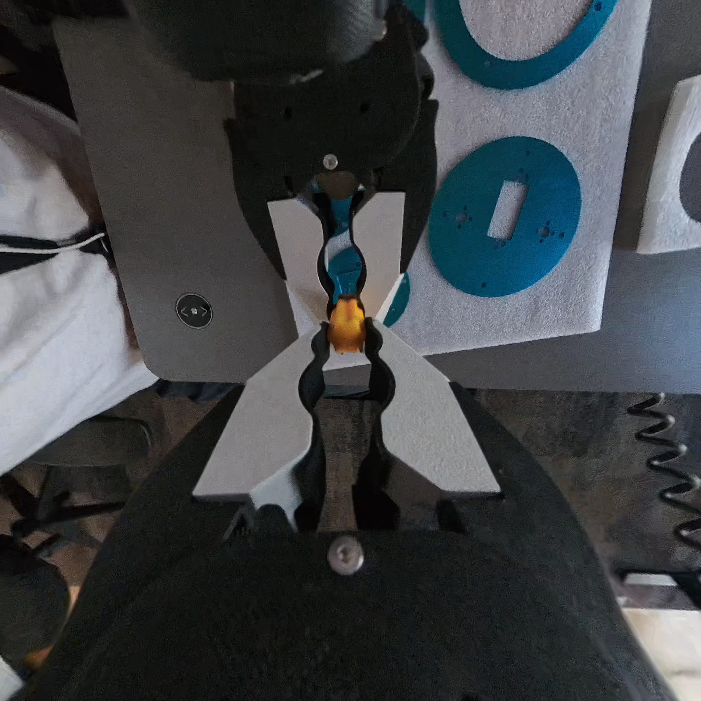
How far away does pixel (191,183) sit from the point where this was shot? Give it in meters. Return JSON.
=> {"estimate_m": 0.240}
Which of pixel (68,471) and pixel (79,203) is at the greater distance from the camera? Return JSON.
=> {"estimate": "pixel (68,471)"}
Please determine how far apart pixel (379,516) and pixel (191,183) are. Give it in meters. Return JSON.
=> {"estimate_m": 0.603}
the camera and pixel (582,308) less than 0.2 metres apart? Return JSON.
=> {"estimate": false}
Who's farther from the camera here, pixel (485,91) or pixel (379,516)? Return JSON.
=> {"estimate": "pixel (379,516)"}
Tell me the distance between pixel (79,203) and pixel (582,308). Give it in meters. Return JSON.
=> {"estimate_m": 0.448}
